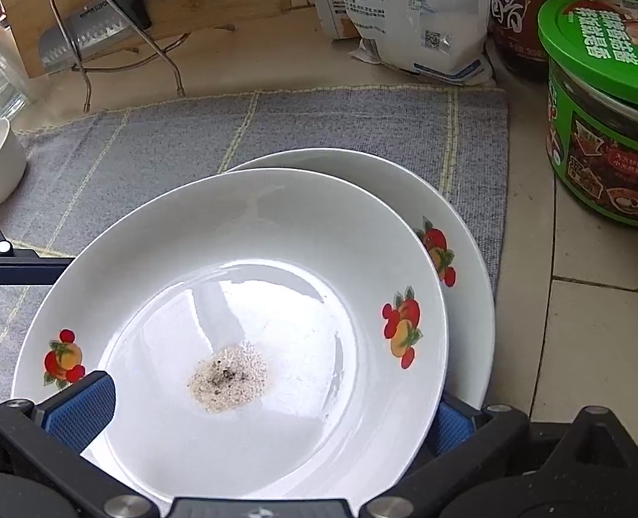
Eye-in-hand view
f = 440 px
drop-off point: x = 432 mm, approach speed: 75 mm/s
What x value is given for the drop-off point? The drop-off point's x value is 432 mm.
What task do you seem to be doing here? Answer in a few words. Handling a plate with seasoning on it
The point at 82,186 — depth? Approximately 34 centimeters.
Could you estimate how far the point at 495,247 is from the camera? Approximately 20 centimeters.
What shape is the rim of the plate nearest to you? The rim of the plate is round.
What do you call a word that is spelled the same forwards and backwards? A word spelled the same forwards and backwards is called a palindrome.
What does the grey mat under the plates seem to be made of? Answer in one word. Fabric
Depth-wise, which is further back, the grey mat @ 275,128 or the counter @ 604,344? The grey mat.
